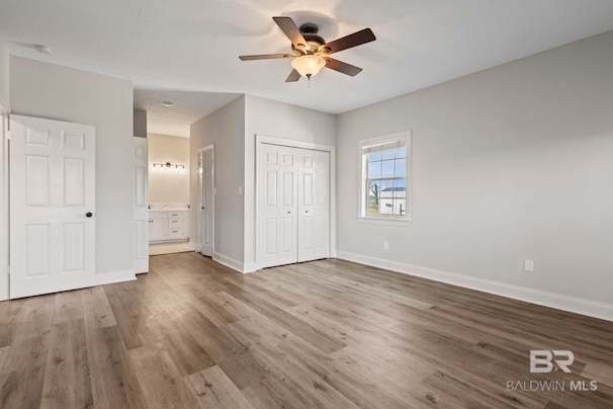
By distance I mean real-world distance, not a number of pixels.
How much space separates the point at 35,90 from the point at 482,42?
5.07 m

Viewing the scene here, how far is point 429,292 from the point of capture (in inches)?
150

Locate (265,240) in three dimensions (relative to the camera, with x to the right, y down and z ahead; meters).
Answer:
(-0.67, 0.59, 5.01)

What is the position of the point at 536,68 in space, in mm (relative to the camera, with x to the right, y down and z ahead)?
(2579, -1525, 3371)

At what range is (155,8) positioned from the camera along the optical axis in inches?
102

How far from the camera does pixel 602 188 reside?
298cm

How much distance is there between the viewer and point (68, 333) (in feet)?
8.69

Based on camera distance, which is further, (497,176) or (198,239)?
(198,239)

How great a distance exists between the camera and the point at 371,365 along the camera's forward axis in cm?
216

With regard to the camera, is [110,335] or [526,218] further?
[526,218]

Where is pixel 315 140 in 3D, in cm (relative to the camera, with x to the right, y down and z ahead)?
(16, -119, 562)

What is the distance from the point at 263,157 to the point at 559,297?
420cm

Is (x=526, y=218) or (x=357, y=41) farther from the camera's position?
(x=526, y=218)

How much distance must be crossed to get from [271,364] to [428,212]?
3229mm

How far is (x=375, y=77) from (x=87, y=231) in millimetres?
4240

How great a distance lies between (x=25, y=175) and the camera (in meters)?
3.50

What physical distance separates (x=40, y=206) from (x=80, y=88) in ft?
5.07

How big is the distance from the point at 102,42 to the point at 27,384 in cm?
308

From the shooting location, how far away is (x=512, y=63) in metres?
3.55

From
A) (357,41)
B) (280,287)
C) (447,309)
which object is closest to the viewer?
(357,41)

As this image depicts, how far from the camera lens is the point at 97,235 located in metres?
4.01

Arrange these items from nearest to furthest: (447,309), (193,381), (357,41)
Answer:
(193,381) → (357,41) → (447,309)

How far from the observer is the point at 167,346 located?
240cm
